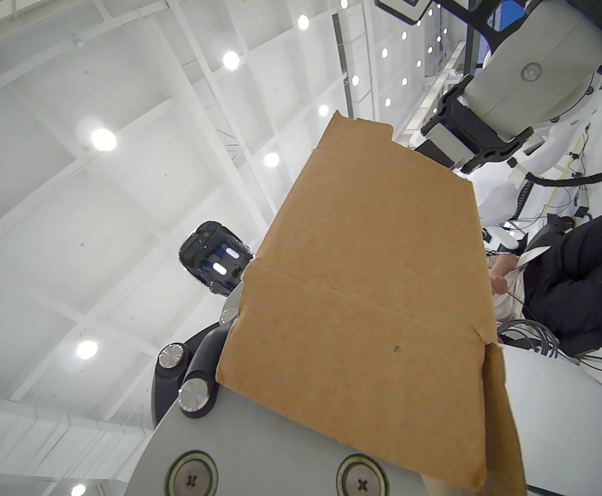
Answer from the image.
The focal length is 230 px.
**Who's farther from the camera here, the surface at column 390, row 86 or the surface at column 80, row 321? Answer in JSON.**
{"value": "surface at column 390, row 86"}

**quick q: the surface at column 130, row 425 farther from cam than the top panel seen at column 376, row 291? Answer in JSON.**
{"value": true}

**Compared to the surface at column 41, row 145, how much farther from the lens is the surface at column 115, row 277? In m, please. Answer in JSON.**
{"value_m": 0.87}

**How far does the surface at column 58, row 435 lie from the point of view of this shot? In m, please. Answer in JSON.**
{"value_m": 3.26}

**Please verify whether the lens is less than 2 meters from the surface at column 75, row 137. Answer in JSON.**
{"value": false}

